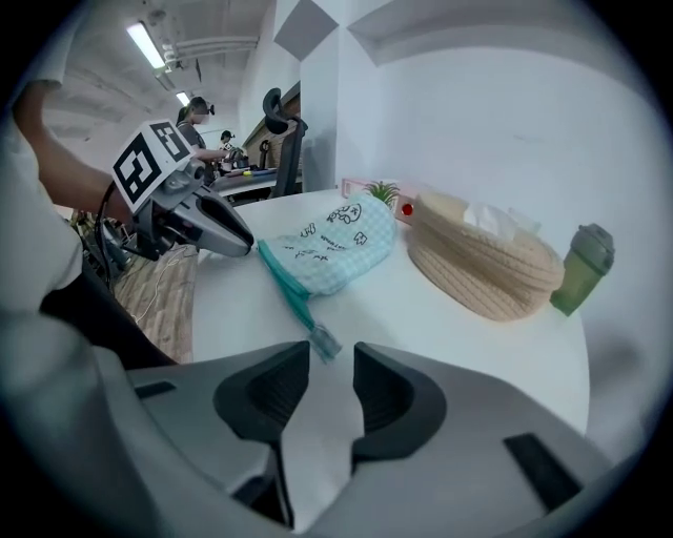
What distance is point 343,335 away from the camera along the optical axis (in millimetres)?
136

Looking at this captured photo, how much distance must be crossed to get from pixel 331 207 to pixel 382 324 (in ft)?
1.107

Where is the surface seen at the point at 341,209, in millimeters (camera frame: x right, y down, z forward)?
(7, -77, 206)

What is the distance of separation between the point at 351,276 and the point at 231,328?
0.140 meters

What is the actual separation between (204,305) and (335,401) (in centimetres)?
16.6

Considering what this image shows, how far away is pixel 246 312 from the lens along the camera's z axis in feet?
0.481

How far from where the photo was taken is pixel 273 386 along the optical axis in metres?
0.069

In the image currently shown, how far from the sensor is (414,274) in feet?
0.668

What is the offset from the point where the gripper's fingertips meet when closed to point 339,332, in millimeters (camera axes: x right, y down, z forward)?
(10, 7, 31)

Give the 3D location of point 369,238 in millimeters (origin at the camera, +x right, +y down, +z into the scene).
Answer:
(44, -38, 205)

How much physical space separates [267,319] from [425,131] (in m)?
0.705

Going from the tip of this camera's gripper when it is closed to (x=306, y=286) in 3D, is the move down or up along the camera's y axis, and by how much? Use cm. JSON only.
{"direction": "up", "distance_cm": 3.2}

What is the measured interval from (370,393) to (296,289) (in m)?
0.113

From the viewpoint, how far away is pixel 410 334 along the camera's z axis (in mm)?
136

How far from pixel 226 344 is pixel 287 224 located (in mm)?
252

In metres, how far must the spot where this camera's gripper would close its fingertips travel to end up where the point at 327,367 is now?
0.027

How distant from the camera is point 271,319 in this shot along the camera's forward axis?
0.143 metres

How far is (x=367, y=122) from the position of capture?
1.797ft

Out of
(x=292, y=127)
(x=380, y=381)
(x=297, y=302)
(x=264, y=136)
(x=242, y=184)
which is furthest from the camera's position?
(x=264, y=136)

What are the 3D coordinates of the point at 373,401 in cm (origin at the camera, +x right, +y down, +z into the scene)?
(2.3, 8.1, 7.7)

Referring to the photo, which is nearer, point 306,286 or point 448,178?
point 306,286

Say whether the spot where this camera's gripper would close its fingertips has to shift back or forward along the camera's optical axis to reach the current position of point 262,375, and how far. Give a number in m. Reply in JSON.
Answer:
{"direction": "back", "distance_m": 0.045}

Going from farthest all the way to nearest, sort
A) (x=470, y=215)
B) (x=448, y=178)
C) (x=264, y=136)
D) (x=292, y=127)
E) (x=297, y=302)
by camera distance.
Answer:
(x=264, y=136) > (x=292, y=127) > (x=448, y=178) > (x=470, y=215) > (x=297, y=302)

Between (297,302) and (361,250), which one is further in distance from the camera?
(361,250)

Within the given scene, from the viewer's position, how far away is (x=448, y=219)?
152 millimetres

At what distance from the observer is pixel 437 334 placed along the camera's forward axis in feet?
0.441

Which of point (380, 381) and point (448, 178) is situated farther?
point (448, 178)
